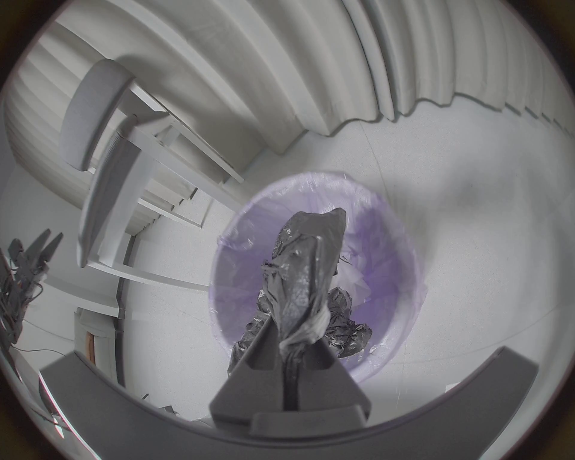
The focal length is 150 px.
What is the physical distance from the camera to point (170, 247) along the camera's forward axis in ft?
2.892

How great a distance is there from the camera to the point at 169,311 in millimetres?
648

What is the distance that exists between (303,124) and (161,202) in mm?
1228

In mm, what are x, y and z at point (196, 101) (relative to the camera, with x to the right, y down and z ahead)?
(-333, -477, 415)

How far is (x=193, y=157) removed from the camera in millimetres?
599

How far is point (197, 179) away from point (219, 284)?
0.193 metres

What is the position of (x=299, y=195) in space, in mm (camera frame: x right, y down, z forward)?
(16, -42, 181)

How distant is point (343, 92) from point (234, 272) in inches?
23.13

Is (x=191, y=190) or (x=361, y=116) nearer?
(x=361, y=116)

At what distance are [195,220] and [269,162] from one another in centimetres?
53.1

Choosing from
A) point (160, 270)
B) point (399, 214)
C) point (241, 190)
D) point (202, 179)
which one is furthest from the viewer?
point (160, 270)

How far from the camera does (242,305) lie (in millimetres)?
193

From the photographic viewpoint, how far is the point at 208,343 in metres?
0.447

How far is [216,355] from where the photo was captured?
1.346ft

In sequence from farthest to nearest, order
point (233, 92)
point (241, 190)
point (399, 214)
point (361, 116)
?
point (241, 190), point (361, 116), point (233, 92), point (399, 214)

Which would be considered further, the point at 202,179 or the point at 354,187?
the point at 202,179

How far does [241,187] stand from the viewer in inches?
26.46

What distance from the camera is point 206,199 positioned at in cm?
82.8

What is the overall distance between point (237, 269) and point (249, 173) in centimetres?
57.7

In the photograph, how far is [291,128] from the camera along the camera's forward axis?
1.818 ft

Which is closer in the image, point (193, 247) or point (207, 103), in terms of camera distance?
point (207, 103)

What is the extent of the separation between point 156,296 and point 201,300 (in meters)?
0.612

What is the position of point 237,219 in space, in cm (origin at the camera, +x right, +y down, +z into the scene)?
(-6.9, -1.6, 21.2)
